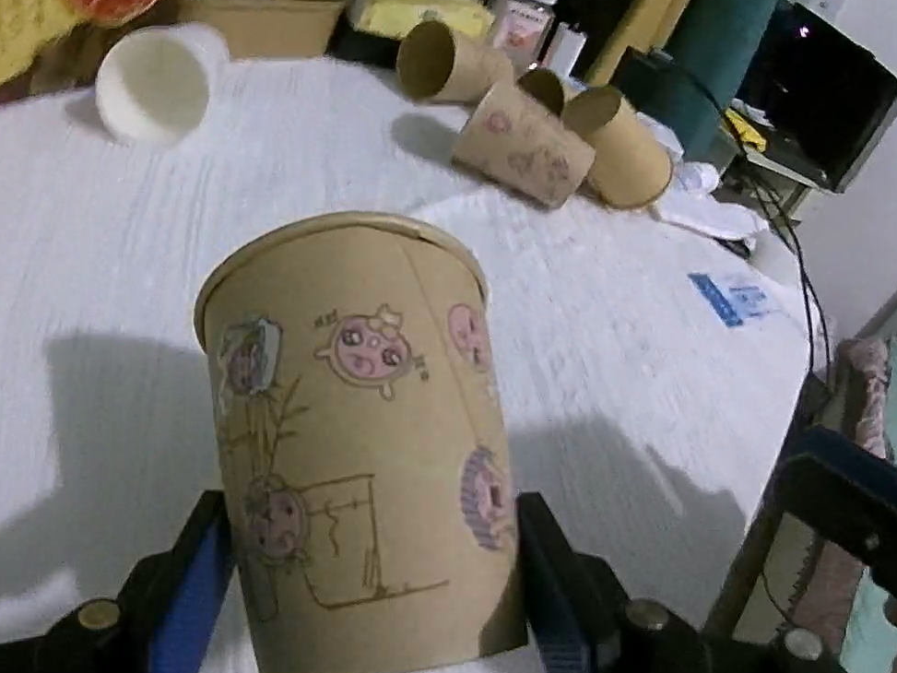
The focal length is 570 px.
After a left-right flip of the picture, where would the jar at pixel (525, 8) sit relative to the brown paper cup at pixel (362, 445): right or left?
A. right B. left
B

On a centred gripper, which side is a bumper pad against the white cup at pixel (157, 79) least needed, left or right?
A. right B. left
A

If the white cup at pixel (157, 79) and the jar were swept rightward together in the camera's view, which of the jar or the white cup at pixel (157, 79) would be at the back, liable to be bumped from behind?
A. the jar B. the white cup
B

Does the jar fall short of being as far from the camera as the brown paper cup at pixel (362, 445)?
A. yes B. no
B

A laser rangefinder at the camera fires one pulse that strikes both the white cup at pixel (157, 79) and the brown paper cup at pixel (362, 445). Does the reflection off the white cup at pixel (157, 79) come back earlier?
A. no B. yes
A

